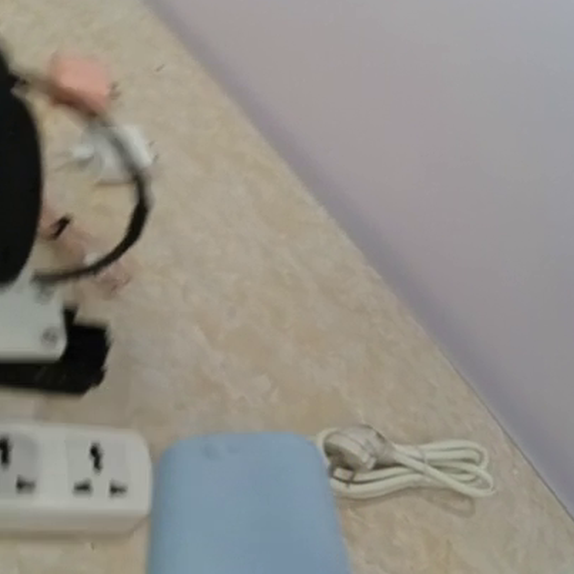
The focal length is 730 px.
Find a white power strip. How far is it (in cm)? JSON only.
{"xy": [9, 477], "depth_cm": 34.3}
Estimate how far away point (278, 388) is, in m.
0.514
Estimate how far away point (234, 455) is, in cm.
9.8
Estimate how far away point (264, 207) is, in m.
0.617
